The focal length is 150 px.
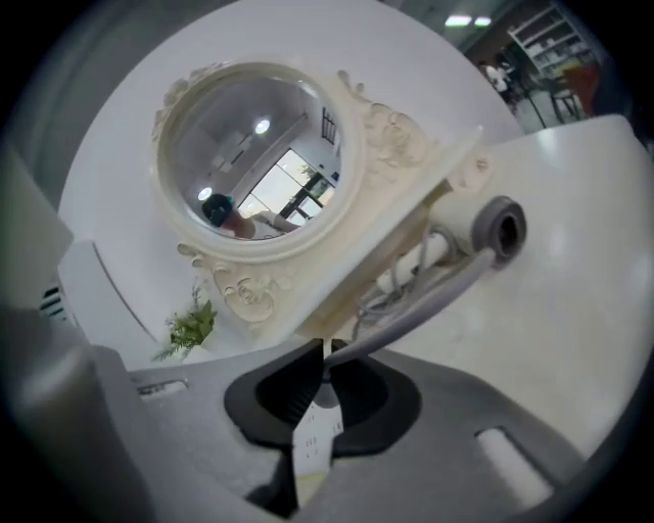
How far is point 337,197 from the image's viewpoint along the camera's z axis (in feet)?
1.020

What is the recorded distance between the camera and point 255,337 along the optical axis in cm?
39.0

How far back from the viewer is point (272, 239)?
321mm

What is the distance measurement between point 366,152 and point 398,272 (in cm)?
26.8

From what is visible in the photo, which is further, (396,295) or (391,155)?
(391,155)

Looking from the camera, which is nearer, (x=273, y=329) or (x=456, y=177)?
(x=456, y=177)

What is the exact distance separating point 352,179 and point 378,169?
0.070m

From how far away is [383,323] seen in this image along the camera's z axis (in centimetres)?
21.4

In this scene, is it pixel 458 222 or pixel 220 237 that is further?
pixel 220 237

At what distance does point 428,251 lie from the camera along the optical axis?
0.174 metres

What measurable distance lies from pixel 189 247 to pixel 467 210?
21.33 inches

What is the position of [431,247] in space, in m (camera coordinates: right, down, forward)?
(0.129, -0.018, 0.172)

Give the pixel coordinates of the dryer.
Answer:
(497, 228)

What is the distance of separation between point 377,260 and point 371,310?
0.082 m

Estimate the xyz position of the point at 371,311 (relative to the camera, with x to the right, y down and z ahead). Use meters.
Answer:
(0.067, 0.078, 0.232)

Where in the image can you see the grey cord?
[422,310]

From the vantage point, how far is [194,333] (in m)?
0.288

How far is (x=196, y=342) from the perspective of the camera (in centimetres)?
29.0

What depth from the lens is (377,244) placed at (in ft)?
0.789
